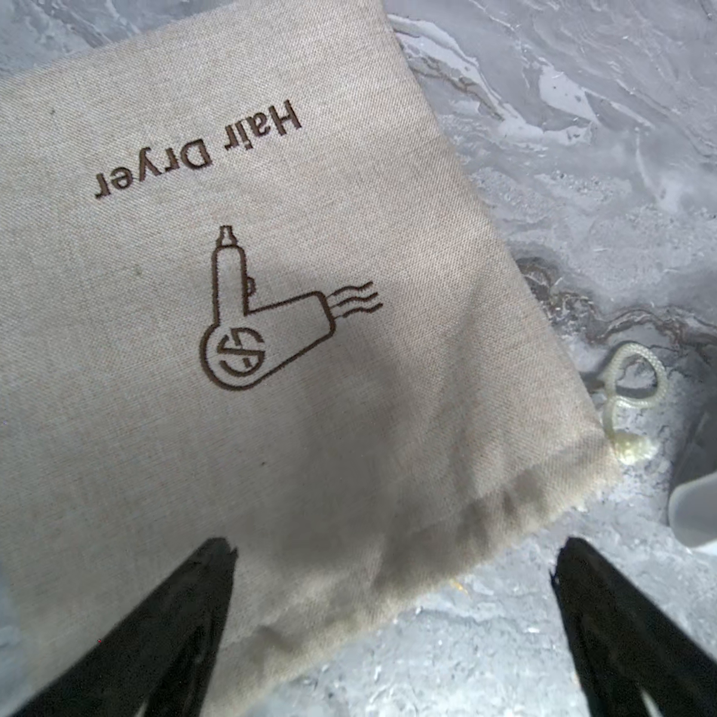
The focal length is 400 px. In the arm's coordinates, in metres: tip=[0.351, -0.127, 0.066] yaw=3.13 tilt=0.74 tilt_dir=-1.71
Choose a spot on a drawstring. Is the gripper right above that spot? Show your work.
Drawstring: at (636, 449)
Where the gripper would land: (381, 525)
Offset right in the picture ≈ 0.104 m
Offset up in the picture ≈ 0.025 m
Picture right, in the arm's axes = (cos(yaw), sin(yaw)) = (cos(3.13), sin(3.13)) = (-1.000, 0.012)
Picture up, in the arm's axes = (-sin(yaw), cos(yaw)) = (-0.012, -1.000)
Move = offset right × picture right + offset up × picture up = 0.104 × (-1.000, 0.012) + 0.025 × (-0.012, -1.000) = (-0.104, -0.024) m
Target = tip + move = (0.351, -0.127) + (-0.104, -0.024) = (0.247, -0.151) m
Length of the move = √((-0.104)² + (-0.024)²) = 0.107 m
Lined up (within 0.02 m)? 0.107 ≥ 0.02, so no
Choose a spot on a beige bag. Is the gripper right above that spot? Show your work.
Beige bag: at (253, 349)
Where the gripper would land: (381, 525)
Offset right in the picture ≈ -0.051 m
Offset up in the picture ≈ 0.061 m
Picture right, in the arm's axes = (cos(yaw), sin(yaw)) = (cos(3.13), sin(3.13)) = (-1.000, 0.012)
Picture up, in the arm's axes = (-sin(yaw), cos(yaw)) = (-0.012, -1.000)
Move = offset right × picture right + offset up × picture up = -0.051 × (-1.000, 0.012) + 0.061 × (-0.012, -1.000) = (0.050, -0.062) m
Target = tip + move = (0.351, -0.127) + (0.050, -0.062) = (0.401, -0.189) m
Length of the move = √(0.050² + (-0.062)²) = 0.080 m
Lined up (within 0.02 m)? 0.080 ≥ 0.02, so no
